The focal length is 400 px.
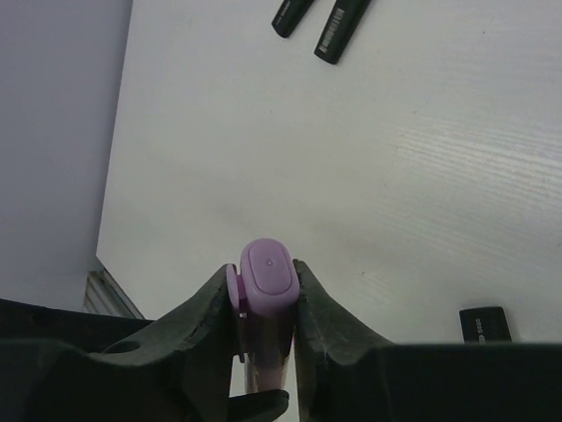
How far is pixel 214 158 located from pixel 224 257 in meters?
0.11

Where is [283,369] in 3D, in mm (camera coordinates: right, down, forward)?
(1, 57, 140)

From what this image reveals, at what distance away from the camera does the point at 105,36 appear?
0.63 metres

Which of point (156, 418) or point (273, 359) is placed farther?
point (273, 359)

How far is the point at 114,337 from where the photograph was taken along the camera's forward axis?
0.14m

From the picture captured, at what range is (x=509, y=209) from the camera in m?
0.22

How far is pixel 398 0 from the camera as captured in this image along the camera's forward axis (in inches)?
10.95

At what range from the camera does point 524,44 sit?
219 mm

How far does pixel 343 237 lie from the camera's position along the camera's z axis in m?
0.30

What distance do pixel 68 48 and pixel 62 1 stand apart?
6.4cm

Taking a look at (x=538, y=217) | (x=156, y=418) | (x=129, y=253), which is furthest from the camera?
(x=129, y=253)

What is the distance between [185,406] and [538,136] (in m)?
0.23

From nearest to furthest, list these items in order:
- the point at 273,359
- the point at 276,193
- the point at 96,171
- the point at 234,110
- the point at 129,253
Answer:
1. the point at 273,359
2. the point at 276,193
3. the point at 234,110
4. the point at 129,253
5. the point at 96,171

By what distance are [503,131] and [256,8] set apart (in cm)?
27.8

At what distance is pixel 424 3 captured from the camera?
0.26 m

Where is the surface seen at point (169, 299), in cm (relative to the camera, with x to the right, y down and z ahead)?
(-14.4, 11.4, 50.3)

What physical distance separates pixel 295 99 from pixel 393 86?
9.7 cm

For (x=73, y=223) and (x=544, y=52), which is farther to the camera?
(x=73, y=223)

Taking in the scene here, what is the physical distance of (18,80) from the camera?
577 mm

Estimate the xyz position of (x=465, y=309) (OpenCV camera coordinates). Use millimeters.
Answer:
(111, 59, 234)

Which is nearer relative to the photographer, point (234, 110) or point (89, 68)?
point (234, 110)

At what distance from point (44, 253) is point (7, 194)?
0.12m

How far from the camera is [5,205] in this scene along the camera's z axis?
24.18 inches
